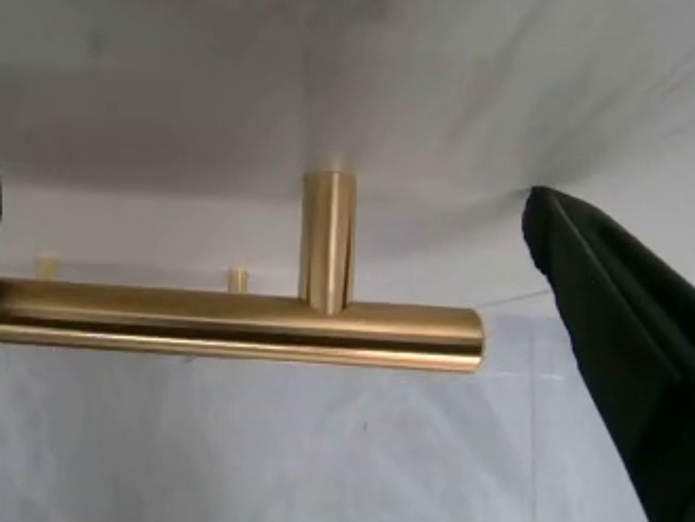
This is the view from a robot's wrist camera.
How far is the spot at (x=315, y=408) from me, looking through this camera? From where the picture was taken, the spot at (x=315, y=408) is about 20.2 in away.
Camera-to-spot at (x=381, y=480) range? The spot at (x=381, y=480) sits 20.5 in from the camera.
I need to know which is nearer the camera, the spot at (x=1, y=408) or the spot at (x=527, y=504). Between the spot at (x=527, y=504) and the spot at (x=1, y=408), the nearer to the camera turns out to be the spot at (x=1, y=408).
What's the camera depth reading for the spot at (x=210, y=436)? The distance between the camera and the spot at (x=210, y=436) comes out to 19.5 in.
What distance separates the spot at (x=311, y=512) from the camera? The spot at (x=311, y=512) is at a depth of 20.0 in.
